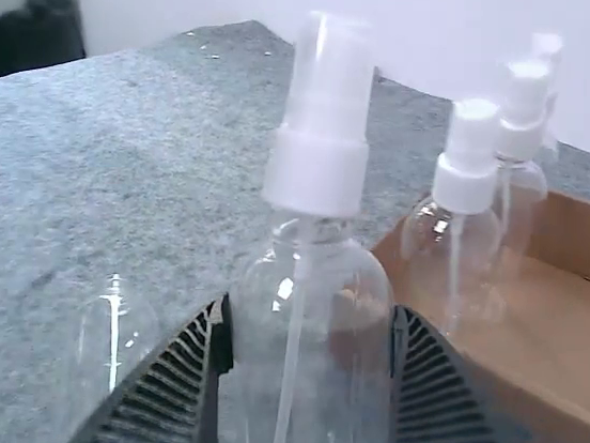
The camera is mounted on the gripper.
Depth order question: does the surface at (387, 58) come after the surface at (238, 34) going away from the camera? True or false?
false
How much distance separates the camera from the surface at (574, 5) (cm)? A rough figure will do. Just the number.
39
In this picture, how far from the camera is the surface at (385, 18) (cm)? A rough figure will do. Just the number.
53
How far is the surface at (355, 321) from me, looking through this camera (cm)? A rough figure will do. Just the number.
11
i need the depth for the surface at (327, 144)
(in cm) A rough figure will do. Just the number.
10
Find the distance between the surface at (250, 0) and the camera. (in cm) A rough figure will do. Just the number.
67
